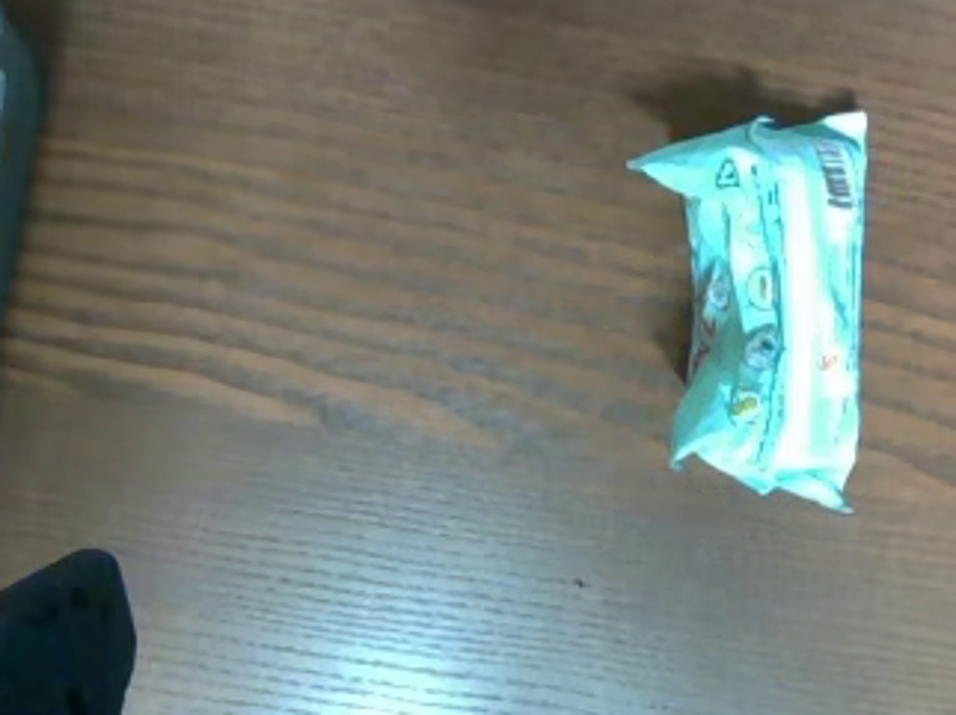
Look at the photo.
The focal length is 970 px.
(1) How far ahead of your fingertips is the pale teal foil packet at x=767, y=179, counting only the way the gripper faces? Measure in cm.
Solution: About 19.5 cm.
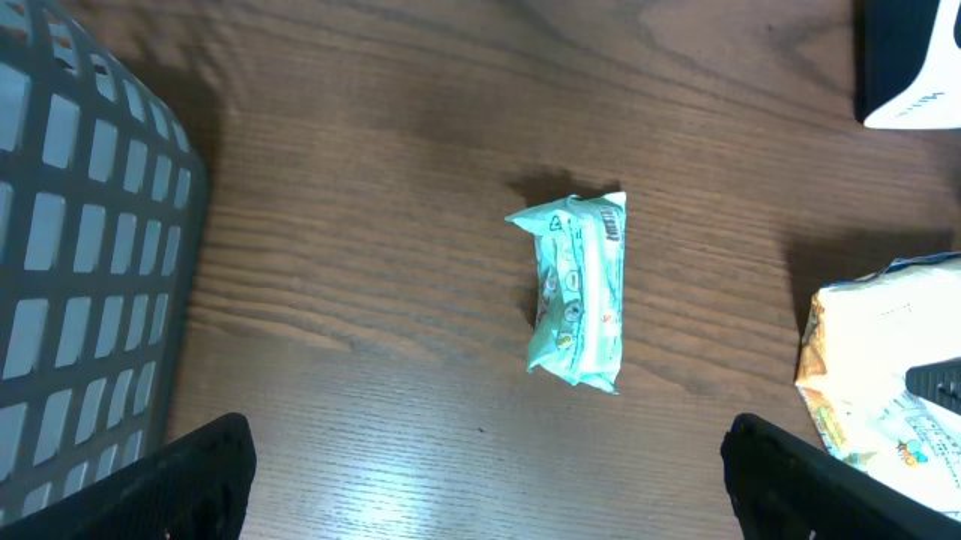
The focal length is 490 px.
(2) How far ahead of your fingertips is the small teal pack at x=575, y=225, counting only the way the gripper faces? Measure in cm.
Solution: About 19.3 cm.
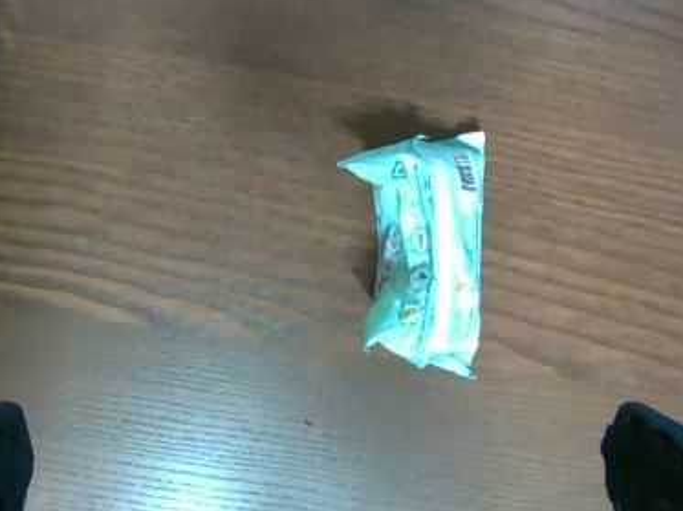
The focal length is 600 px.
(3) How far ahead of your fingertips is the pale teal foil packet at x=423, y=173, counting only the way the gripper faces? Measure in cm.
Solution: About 19.6 cm.
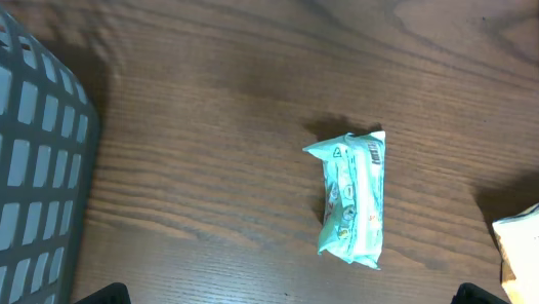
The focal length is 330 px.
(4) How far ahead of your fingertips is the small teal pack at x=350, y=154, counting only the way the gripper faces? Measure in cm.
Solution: About 19.3 cm.
